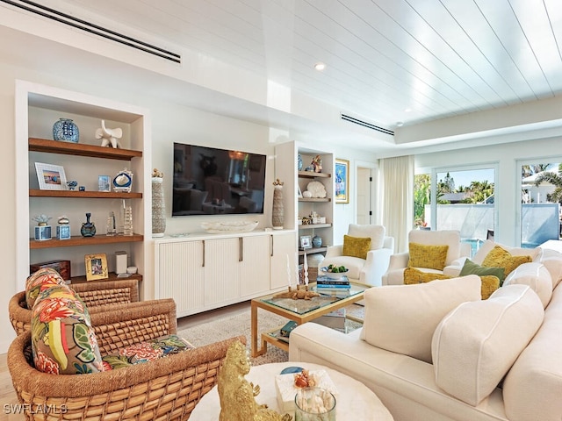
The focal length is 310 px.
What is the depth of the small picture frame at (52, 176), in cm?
259.4
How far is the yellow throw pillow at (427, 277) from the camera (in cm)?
194.3
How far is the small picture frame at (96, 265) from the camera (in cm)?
279.3
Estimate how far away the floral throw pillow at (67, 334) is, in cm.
93.1
